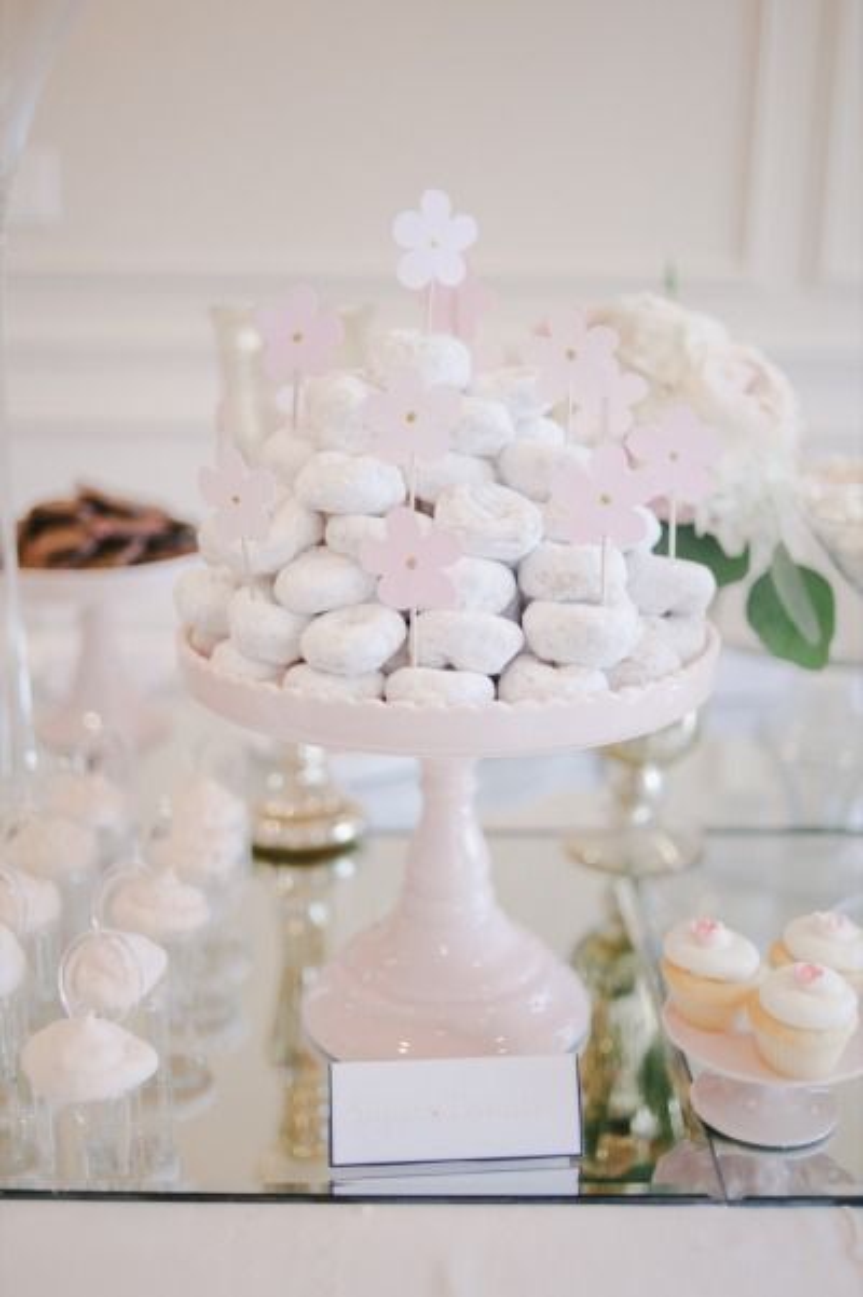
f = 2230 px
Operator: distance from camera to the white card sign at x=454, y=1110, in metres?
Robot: about 1.062m
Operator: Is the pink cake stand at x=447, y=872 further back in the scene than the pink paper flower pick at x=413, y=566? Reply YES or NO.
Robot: YES
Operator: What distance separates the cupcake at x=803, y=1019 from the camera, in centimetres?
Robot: about 104.7cm
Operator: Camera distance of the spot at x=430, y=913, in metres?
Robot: about 1.179m
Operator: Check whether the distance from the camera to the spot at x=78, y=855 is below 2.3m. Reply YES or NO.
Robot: YES
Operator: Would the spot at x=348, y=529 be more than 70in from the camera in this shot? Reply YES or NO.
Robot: NO
